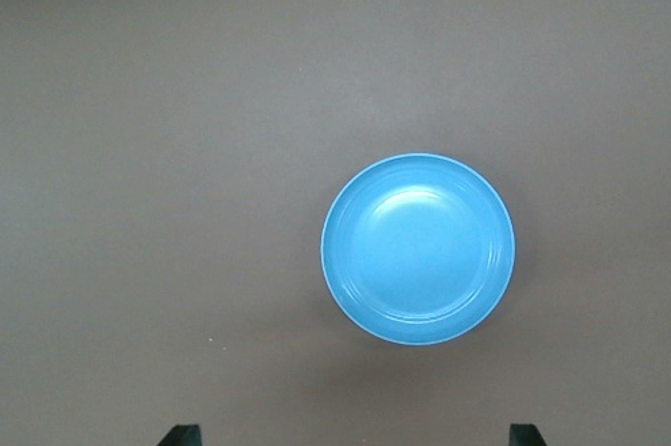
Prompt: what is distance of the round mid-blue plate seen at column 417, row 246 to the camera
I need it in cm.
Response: 55.1

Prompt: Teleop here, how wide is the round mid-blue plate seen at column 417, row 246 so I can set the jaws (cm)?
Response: 19.7

